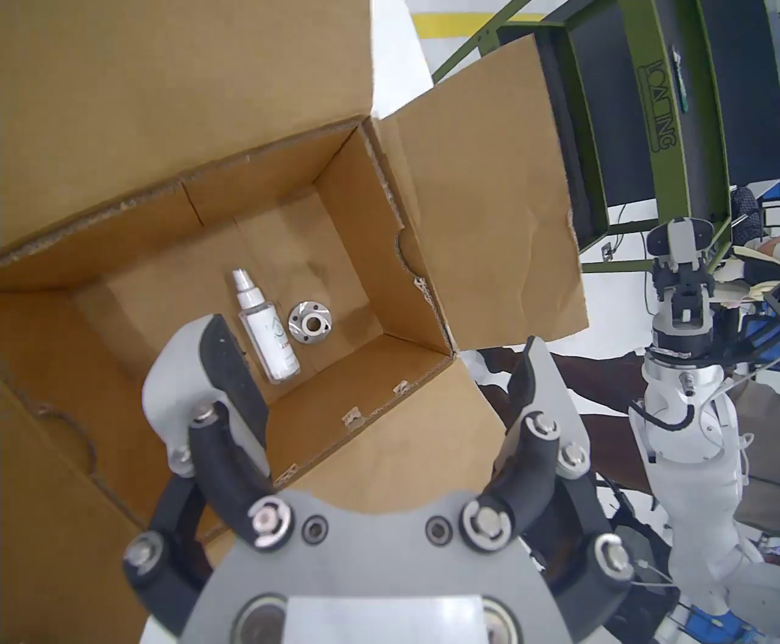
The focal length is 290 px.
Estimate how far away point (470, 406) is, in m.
0.27
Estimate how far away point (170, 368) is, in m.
0.09
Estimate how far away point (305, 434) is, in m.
0.26
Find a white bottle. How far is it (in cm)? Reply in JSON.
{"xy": [261, 321], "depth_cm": 28.9}
